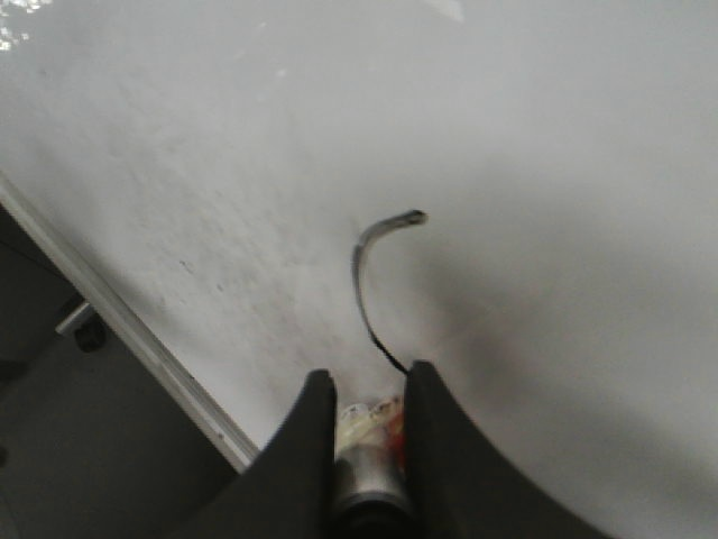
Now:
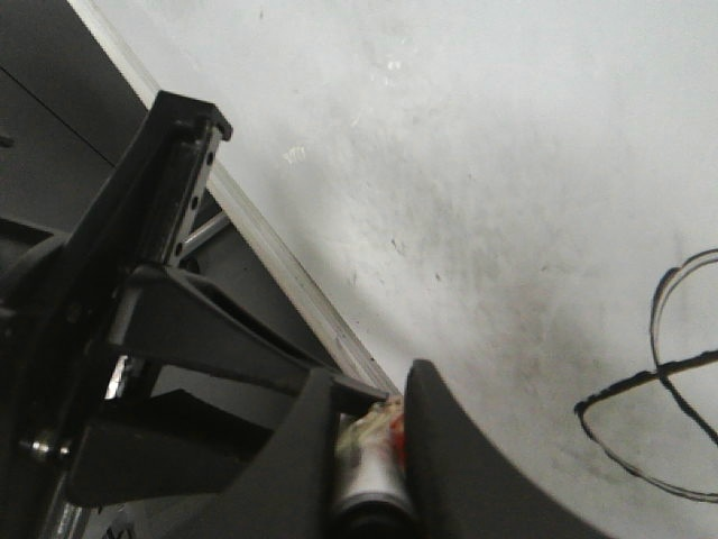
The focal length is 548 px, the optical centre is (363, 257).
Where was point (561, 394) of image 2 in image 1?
hidden
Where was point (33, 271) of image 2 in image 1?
moved
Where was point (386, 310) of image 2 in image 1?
[191, 327]
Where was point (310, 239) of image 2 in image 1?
[122, 272]
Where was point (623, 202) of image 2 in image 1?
[317, 198]
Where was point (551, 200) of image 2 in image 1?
[275, 204]
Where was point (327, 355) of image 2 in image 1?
[159, 381]
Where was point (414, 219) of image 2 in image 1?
[191, 238]
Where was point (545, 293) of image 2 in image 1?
[291, 286]
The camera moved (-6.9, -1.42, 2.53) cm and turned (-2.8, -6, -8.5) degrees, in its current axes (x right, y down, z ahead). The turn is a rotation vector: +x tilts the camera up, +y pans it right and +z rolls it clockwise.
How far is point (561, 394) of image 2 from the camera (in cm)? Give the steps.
Match in image 1: hidden, so can't triangulate
Estimated depth ≈ 19.4 cm
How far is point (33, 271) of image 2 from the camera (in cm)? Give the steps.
Match in image 1: it moved, so can't triangulate
Estimated depth ≈ 13.8 cm
